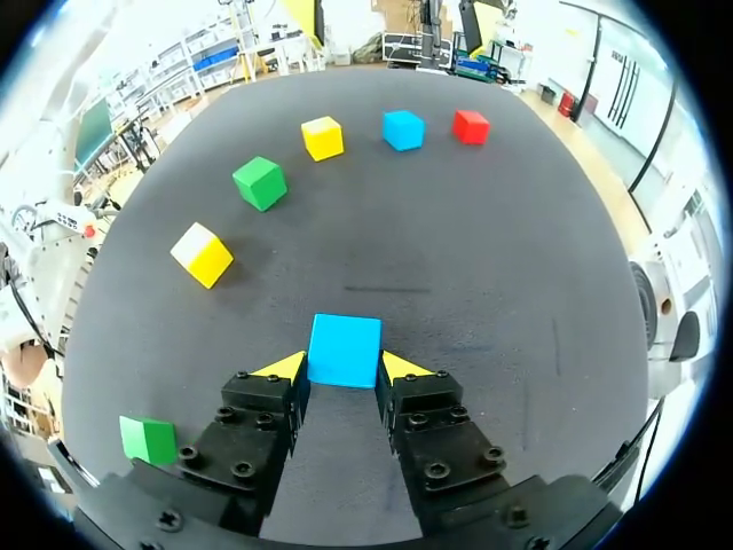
1. How much distance separates the camera from the blue cube @ [345, 350]?
Roughly 0.10 m.
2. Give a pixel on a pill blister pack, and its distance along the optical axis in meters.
I don't see any pill blister pack in this image.
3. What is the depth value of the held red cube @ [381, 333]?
I can't tell, because I don't see any held red cube.
4. How much distance separates the camera from point [347, 304]?
Roughly 0.15 m.
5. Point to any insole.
No insole in view, so I can't say.
6. Looking at this photo, what's the depth of point [262, 218]?
Roughly 0.18 m.
